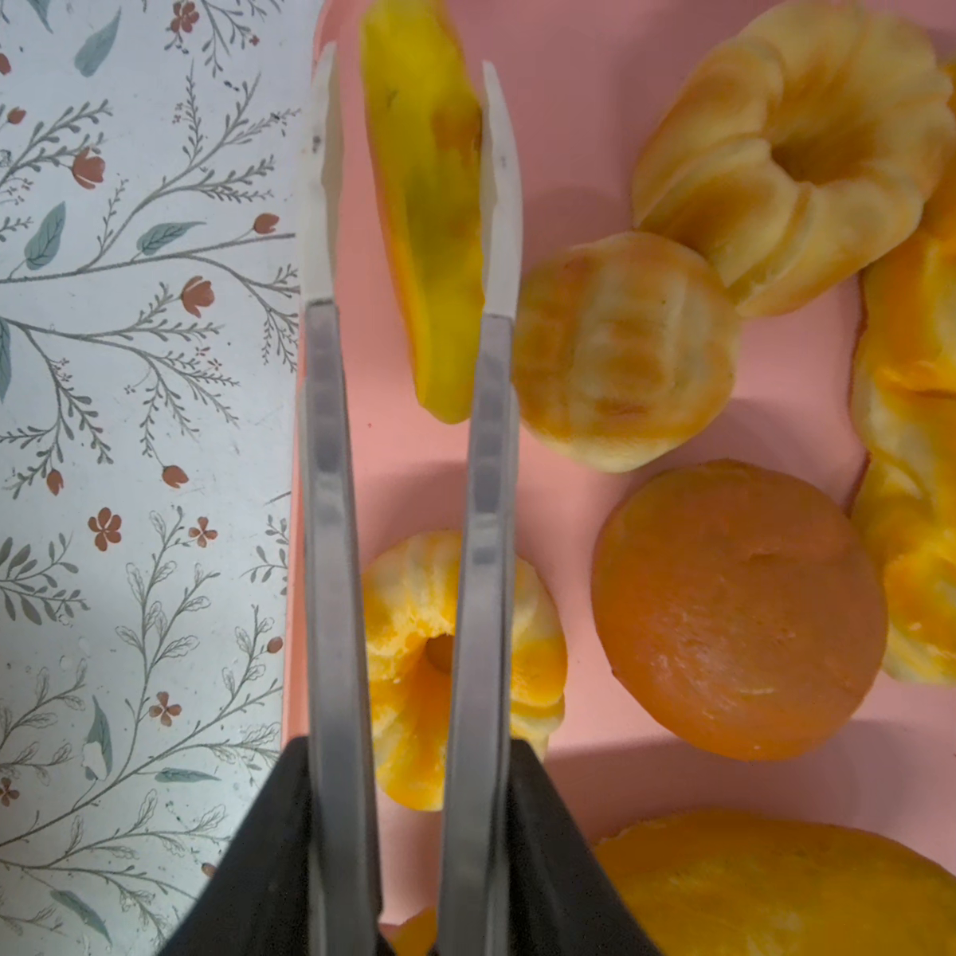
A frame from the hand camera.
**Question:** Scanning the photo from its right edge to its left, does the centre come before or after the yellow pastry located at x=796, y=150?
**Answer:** after

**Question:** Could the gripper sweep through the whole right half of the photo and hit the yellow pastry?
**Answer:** yes

